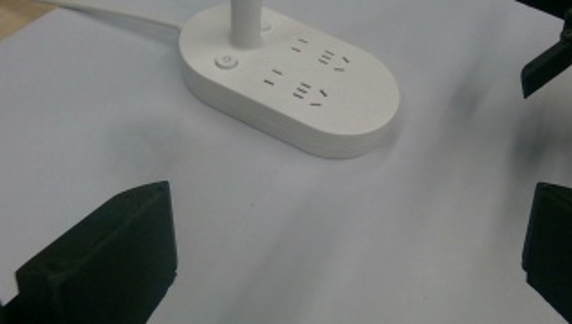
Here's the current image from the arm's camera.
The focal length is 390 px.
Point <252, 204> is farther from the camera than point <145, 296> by 18.4 cm.
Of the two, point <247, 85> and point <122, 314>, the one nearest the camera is point <122, 314>.
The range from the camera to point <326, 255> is 24.9 cm.
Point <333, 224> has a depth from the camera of 26.1 cm.
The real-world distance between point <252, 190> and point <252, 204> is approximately 1.1 cm.
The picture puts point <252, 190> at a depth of 27.0 cm.
